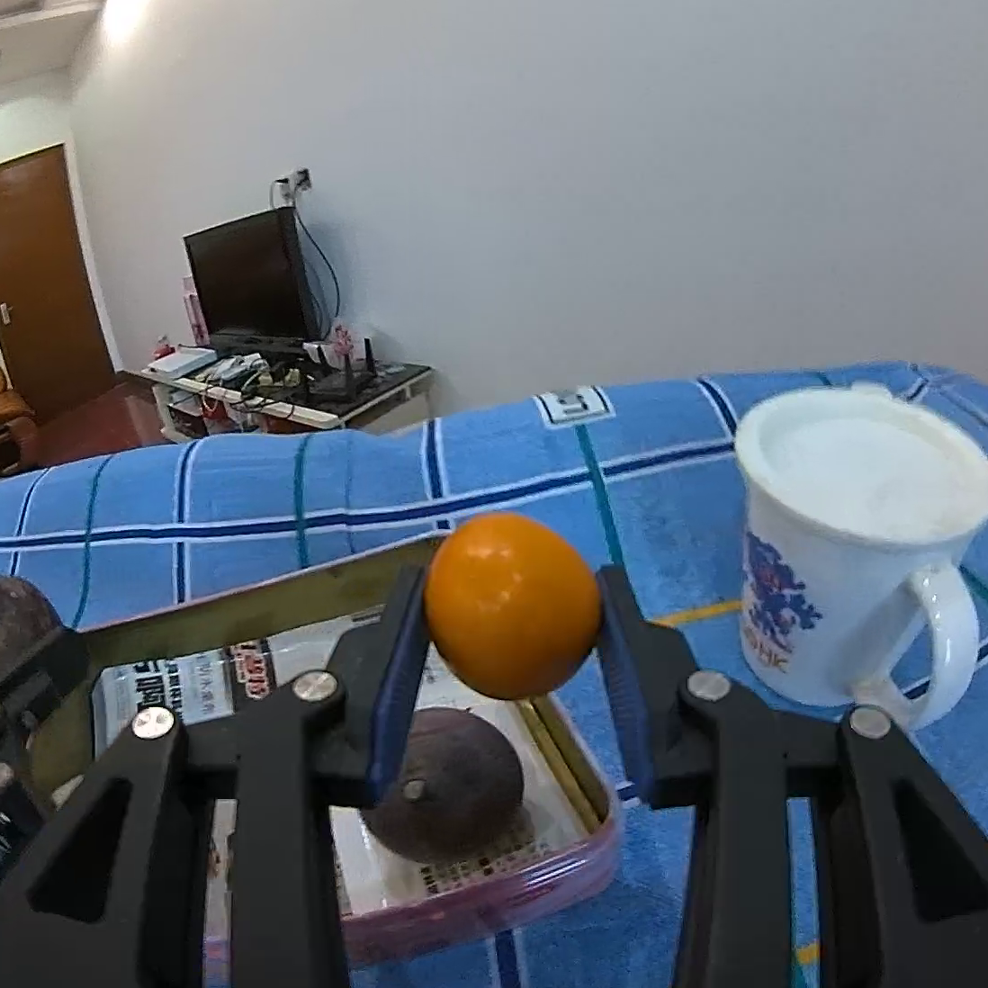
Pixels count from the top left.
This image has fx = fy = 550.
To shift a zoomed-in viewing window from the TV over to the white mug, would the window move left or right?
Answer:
right
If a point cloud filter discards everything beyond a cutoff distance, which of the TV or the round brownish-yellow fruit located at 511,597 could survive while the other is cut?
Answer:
the round brownish-yellow fruit
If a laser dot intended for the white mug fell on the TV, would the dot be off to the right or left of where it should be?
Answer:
left
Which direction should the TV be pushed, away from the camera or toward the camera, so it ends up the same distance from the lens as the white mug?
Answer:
toward the camera
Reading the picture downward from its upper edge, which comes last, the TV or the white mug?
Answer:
the white mug
